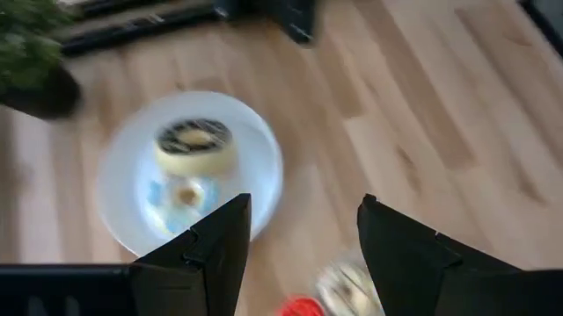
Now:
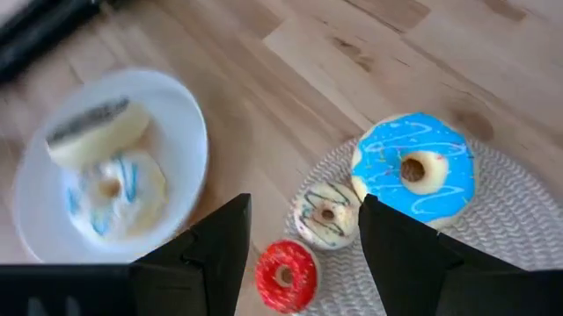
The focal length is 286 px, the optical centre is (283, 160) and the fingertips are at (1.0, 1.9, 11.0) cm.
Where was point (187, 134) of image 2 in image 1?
[260, 173]
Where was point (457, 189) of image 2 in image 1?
out of view
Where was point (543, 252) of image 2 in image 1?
out of view
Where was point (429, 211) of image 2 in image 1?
out of view
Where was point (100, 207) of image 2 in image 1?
[176, 209]
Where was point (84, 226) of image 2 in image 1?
[156, 218]
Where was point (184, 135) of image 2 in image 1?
[257, 173]
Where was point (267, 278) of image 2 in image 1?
out of view
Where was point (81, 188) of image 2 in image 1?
[166, 187]
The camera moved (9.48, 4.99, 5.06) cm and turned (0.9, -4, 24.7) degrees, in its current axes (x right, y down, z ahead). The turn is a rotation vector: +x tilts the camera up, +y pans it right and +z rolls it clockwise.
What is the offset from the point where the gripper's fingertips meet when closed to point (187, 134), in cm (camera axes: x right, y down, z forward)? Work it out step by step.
In image 1: (260, 173)
Lens distortion: small
With the camera's turn undone = (260, 173) rotated by (-0.9, 4, -24.7) degrees = (288, 182)
Parallax in x = 288 − 187 = 101 px
Pixels from centre = 288 − 283 = 5 px
Depth = (focal length × move right − pixels from centre × move ahead) ÷ parallax = (286 × 9.48 − 5 × 5.06) ÷ 101 = (2711.28 − 25.3) ÷ 101 = 2685.98 ÷ 101 = 26.6 cm
Right of the camera = (x − centre x) × depth ÷ focal length = (187 − 283) × 26.6 ÷ 286 = -8.9 cm
Down from the camera = (y − centre y) × depth ÷ focal length = (134 − 160) × 26.6 ÷ 286 = -2.4 cm
Offset = (right, down, depth) − fingertips = (-8.9, -2.4, 26.6) − (1.0, 1.9, 11.0) = (-9.9, -4.3, 15.6) cm
Would closing now pinch that exact spot? no
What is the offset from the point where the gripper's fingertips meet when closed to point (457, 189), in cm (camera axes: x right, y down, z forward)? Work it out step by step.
In image 1: out of view, so can't triangulate
Depth by eye ≈ 17.8 cm
Right of the camera ≈ 11.0 cm
Down from the camera ≈ 1.8 cm
Offset = (right, down, depth) − fingertips = (11.0, 1.8, 17.8) − (1.0, 1.9, 11.0) = (10.0, -0.1, 6.8) cm
Would closing now pinch that exact spot? no
